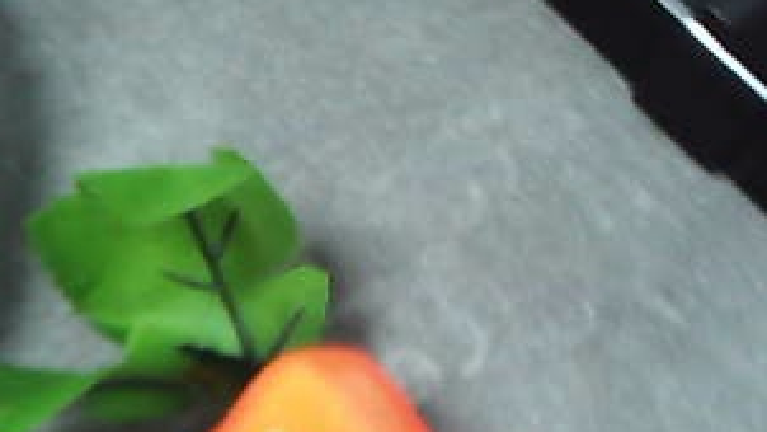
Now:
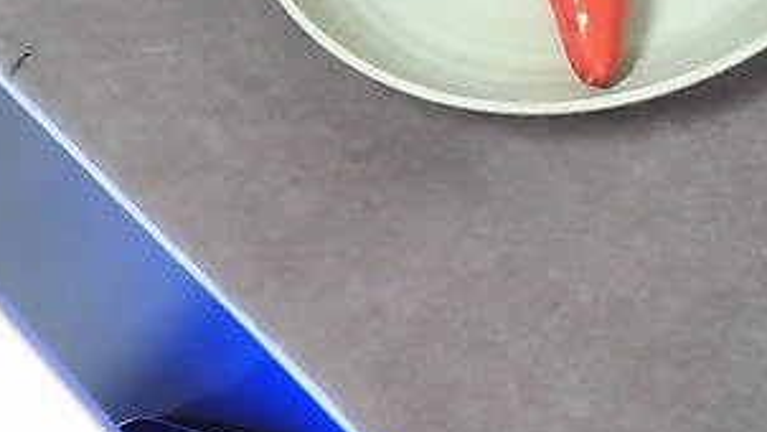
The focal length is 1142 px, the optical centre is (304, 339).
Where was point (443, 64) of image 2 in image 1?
out of view
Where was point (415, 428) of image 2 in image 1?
out of view
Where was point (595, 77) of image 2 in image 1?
out of view
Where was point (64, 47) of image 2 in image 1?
out of view
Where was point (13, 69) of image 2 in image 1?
out of view
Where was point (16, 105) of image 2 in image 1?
out of view
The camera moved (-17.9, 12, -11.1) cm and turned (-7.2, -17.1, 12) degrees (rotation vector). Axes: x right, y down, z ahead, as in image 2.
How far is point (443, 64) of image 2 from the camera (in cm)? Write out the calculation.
Same point in image 1: out of view, so can't triangulate
Depth by eye ~ 33.8 cm
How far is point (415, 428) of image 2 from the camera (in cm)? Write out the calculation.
Same point in image 1: out of view, so can't triangulate
Depth by eye ~ 32.2 cm
